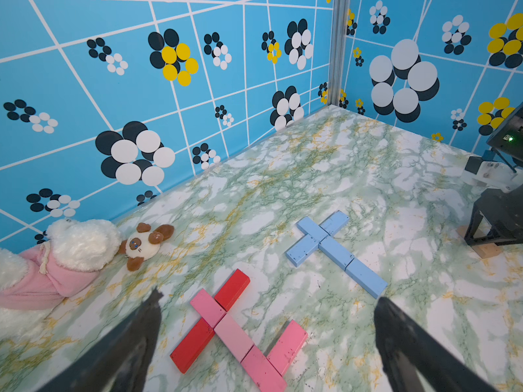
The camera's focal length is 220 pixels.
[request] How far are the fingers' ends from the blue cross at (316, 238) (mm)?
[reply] about 359 mm
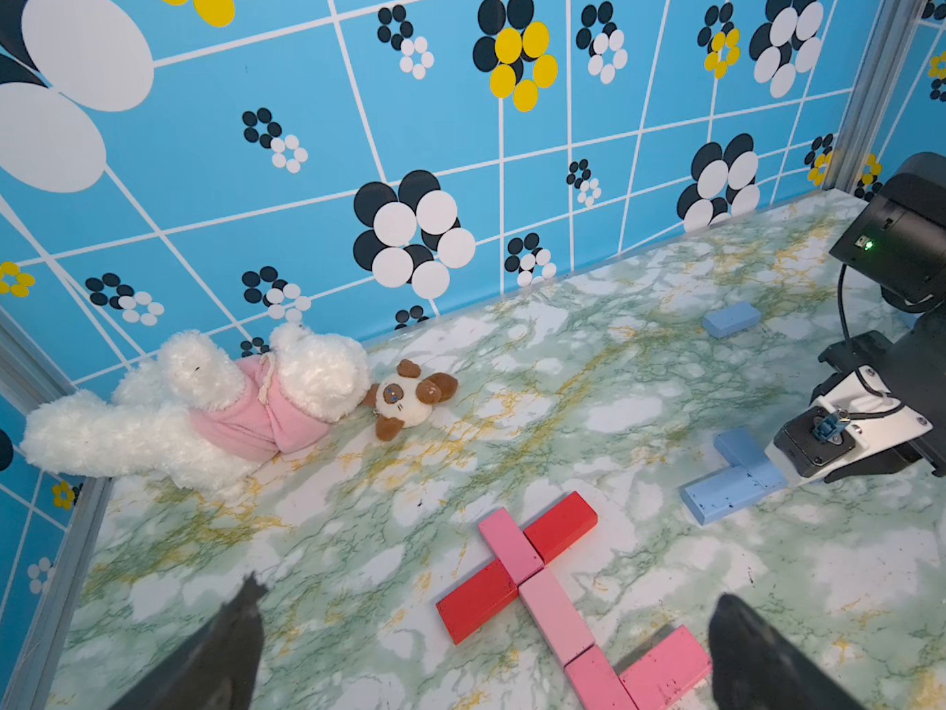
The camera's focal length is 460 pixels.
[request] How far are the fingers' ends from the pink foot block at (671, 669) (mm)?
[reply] about 301 mm
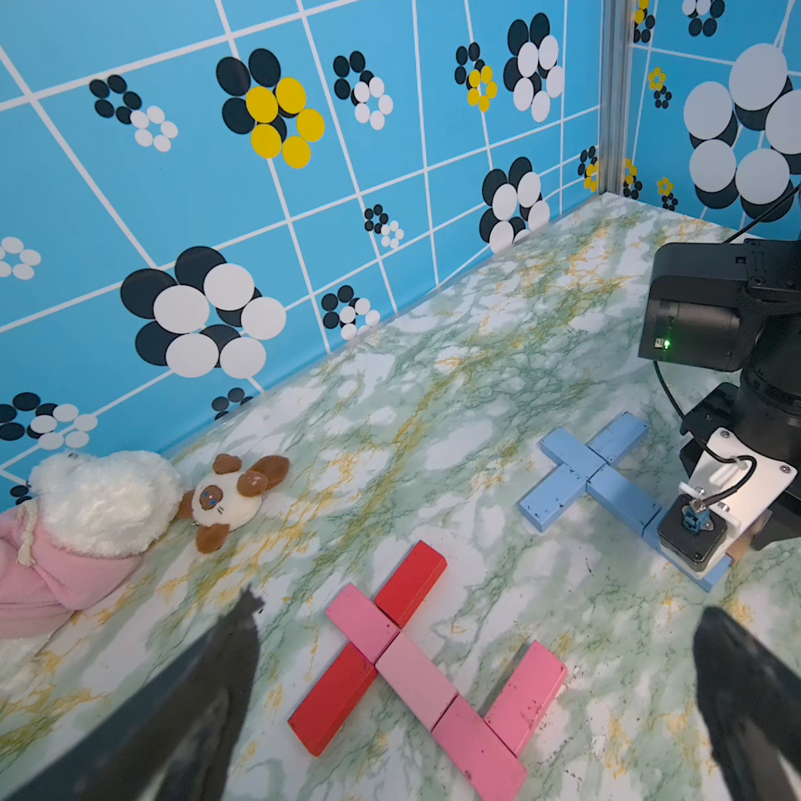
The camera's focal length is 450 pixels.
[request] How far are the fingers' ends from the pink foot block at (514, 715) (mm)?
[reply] about 270 mm
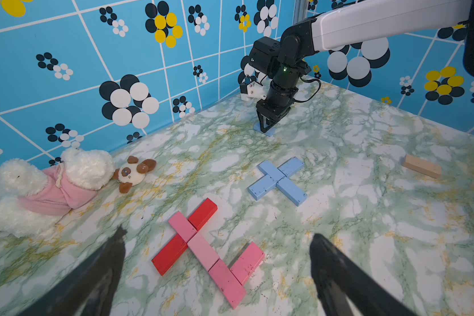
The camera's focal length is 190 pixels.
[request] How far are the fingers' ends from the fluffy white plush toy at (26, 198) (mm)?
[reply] about 435 mm
